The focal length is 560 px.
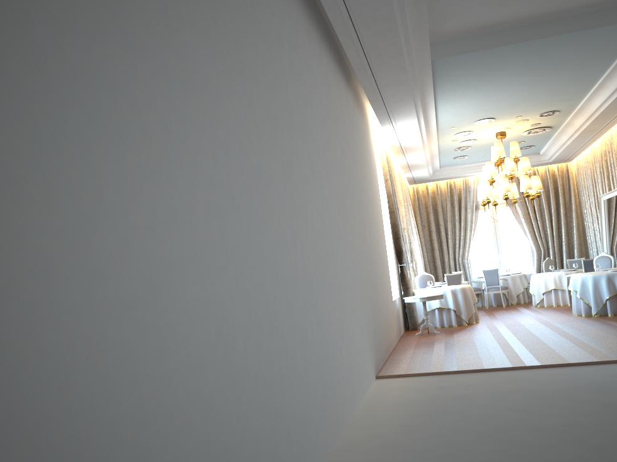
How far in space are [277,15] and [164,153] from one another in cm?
272

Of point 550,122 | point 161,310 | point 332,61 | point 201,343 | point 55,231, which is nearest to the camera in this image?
point 55,231

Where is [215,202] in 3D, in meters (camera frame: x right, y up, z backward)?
(-0.47, 0.14, -2.82)

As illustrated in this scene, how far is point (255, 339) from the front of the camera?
3127 mm

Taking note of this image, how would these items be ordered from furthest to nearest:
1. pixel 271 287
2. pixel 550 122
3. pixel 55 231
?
pixel 550 122, pixel 271 287, pixel 55 231

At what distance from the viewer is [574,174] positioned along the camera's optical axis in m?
17.4

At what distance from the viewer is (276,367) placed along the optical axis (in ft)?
11.2

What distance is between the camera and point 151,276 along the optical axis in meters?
2.12

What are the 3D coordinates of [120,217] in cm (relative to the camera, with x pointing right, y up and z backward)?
(-66, 5, -197)

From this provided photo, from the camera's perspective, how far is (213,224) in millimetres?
2757

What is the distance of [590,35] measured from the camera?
7.89m

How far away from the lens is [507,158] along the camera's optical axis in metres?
12.6

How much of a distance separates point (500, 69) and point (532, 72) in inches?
27.4

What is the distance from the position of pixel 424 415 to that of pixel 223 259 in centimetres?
328

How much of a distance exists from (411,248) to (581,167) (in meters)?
6.02

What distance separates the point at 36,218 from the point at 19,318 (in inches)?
11.2

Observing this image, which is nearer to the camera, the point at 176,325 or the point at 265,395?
the point at 176,325

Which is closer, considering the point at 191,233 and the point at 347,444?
the point at 191,233

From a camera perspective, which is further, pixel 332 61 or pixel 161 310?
pixel 332 61

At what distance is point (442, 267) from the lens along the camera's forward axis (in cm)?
1820

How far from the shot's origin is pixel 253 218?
3.35 m

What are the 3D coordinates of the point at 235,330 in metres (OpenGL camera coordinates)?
(-0.37, -0.51, -2.86)

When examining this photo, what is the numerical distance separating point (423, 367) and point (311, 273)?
364 centimetres
